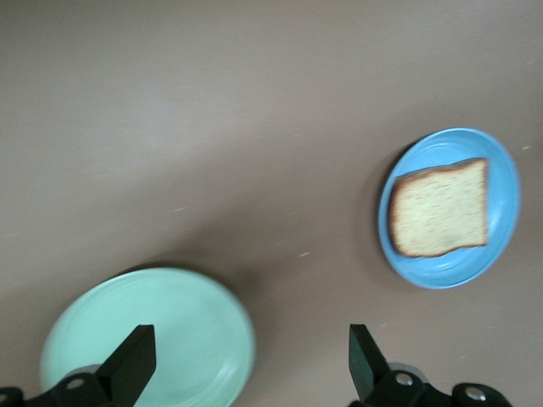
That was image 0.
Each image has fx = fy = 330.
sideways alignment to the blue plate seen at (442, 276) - right by 229 mm
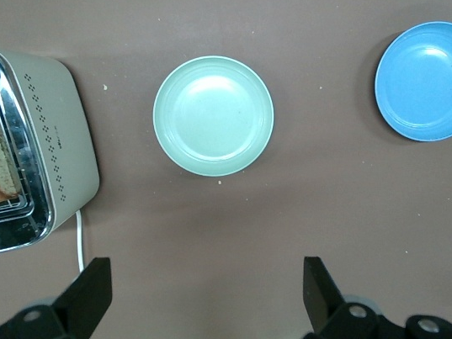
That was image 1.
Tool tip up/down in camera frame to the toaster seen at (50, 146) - up
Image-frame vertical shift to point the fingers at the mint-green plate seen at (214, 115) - up
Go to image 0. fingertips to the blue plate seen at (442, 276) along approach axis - 256 mm
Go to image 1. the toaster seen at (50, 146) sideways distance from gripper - left by 217 mm
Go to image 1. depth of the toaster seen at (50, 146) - 413 mm
